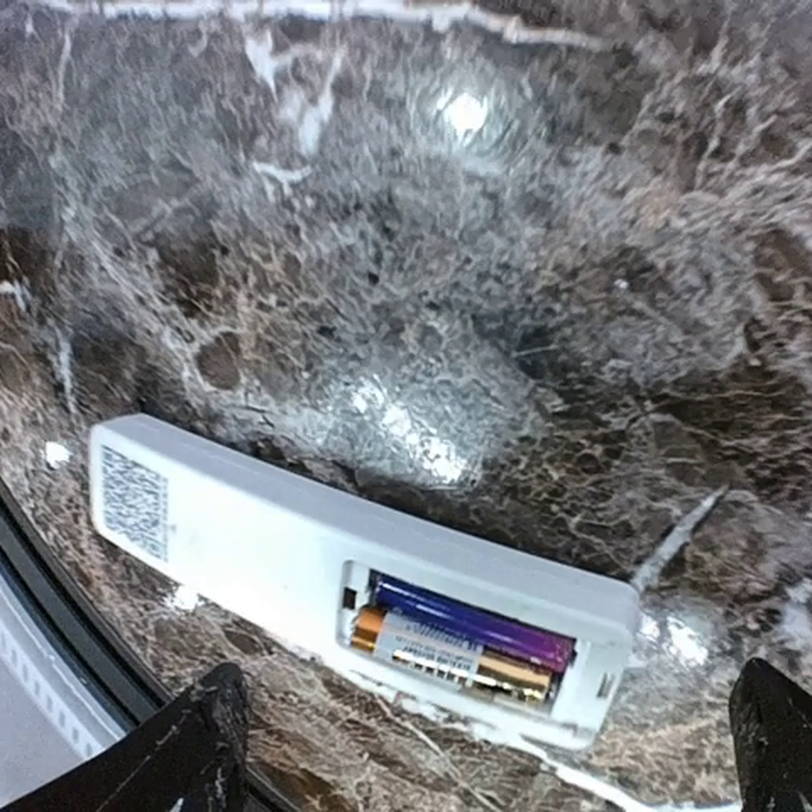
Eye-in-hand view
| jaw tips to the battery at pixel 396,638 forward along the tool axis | 19 mm. |
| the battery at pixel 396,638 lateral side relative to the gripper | Left. |
